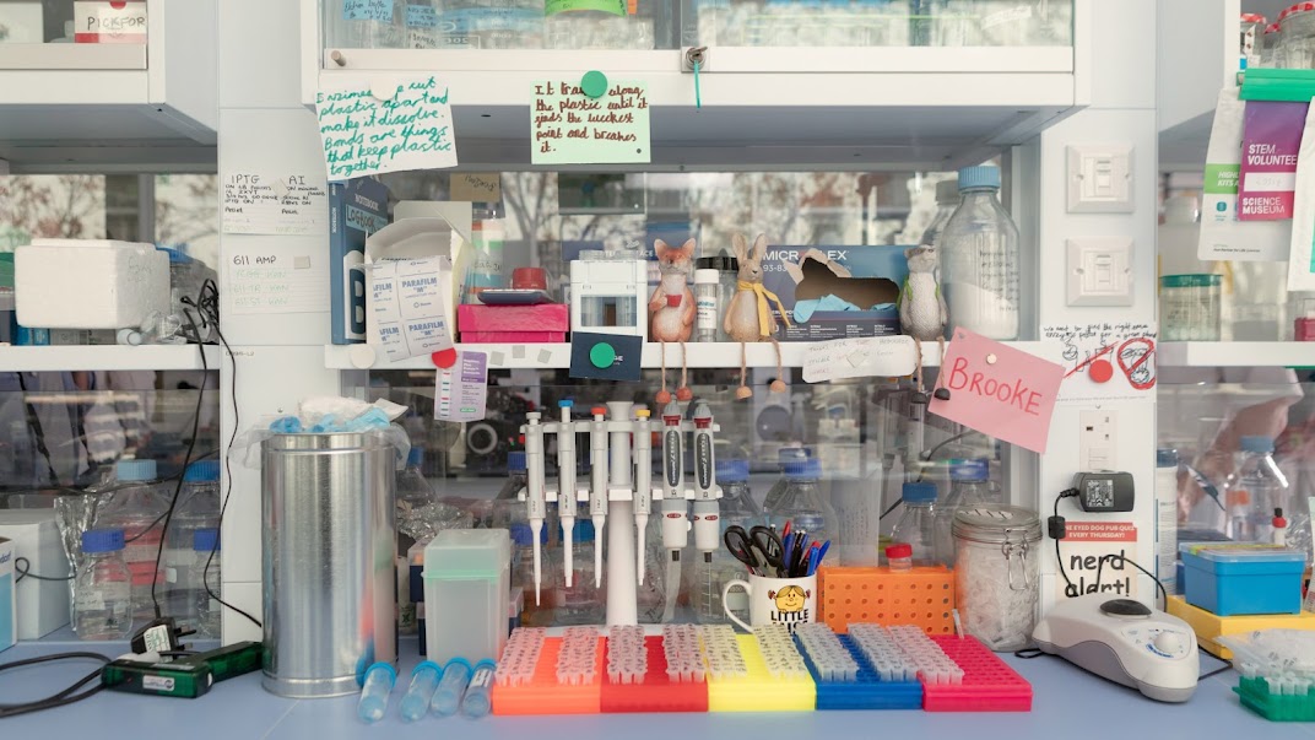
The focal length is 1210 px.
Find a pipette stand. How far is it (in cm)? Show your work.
Position in the image: (617, 492)
Endpoints: (596, 409), (638, 621)
Span in the image = √((638 - 596)² + (621 - 409)²) = 216 px
Real span ≈ 27.1 cm
Distance = focal length · real span / span in the image = 1210 · 27.1 / 216 = 151.8 cm
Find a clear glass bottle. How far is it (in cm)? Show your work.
Position in the image: (981, 258)
Endpoints: (975, 167), (986, 336)
Span in the image = √((986 - 975)² + (336 - 167)²) = 169 px
Real span ≈ 21.5 cm
Distance = focal length · real span / span in the image = 1210 · 21.5 / 169 = 153.9 cm
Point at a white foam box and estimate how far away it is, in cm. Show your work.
Position in the image: (90, 284)
Endpoints: (15, 284), (168, 284)
Span in the image = 168 - 15 = 153 px
Real span ≈ 18.7 cm
Distance = focal length · real span / span in the image = 1210 · 18.7 / 153 = 147.9 cm
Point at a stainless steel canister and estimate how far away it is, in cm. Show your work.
Position in the image: (328, 562)
Endpoints: (323, 693), (330, 436)
Span in the image = √((330 - 323)² + (693 - 436)²) = 257 px
Real span ≈ 29.2 cm
Distance = focal length · real span / span in the image = 1210 · 29.2 / 257 = 137.5 cm
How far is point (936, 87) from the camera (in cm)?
141.1
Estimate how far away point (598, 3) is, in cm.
143.6
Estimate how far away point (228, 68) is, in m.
1.525
